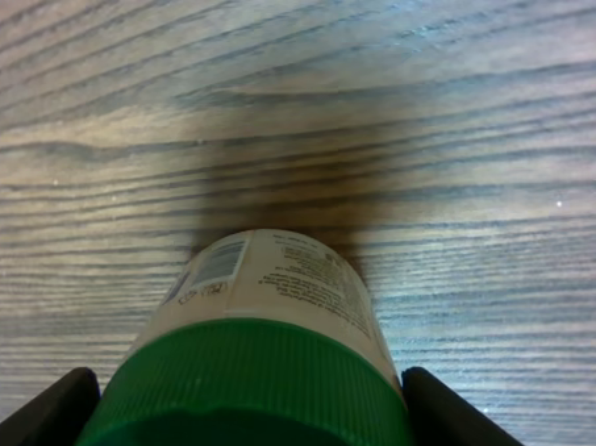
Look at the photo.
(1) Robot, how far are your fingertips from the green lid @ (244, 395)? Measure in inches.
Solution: About 1.5 in.
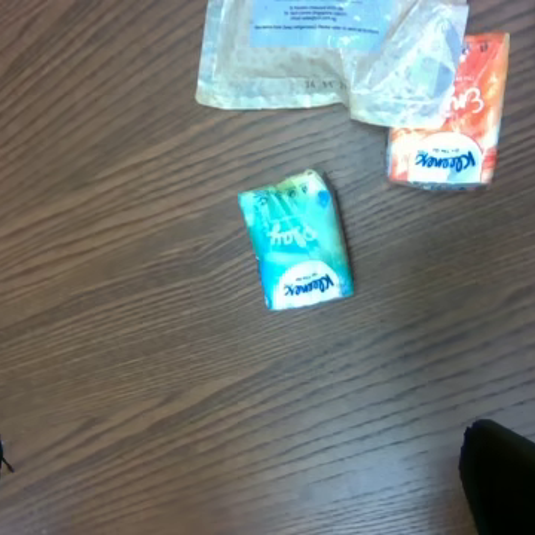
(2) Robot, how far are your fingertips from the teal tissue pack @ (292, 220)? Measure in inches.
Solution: About 7.3 in.
